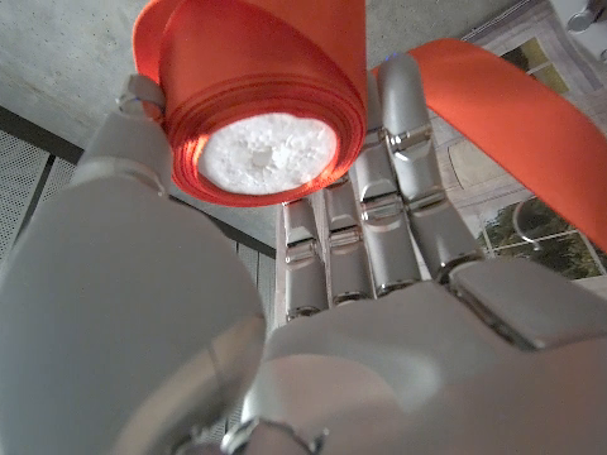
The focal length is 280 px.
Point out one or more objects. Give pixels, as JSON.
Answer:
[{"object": "ribbon strand", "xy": [526, 119]}]

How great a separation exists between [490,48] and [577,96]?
235mm

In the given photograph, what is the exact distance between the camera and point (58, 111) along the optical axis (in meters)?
0.96

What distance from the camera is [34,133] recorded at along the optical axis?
3.237 feet

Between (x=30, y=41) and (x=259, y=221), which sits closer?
(x=30, y=41)

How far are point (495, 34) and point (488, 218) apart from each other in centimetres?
45.8

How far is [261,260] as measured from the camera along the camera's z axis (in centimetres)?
190.4

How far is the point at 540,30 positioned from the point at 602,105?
0.762 feet

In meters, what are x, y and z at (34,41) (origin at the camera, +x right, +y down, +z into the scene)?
(-0.760, -0.484, 0.759)

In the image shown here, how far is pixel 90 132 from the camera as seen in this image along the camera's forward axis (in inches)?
41.03

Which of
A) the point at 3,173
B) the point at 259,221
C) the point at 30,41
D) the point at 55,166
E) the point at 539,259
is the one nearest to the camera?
the point at 539,259

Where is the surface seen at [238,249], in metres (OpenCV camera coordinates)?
(-0.416, 0.130, 1.751)

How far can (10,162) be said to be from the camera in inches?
35.89

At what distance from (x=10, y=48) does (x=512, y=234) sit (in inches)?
52.90

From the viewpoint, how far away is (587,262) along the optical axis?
0.49 m

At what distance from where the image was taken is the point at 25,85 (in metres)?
0.86

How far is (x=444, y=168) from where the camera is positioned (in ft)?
2.23

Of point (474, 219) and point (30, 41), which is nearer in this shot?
point (474, 219)
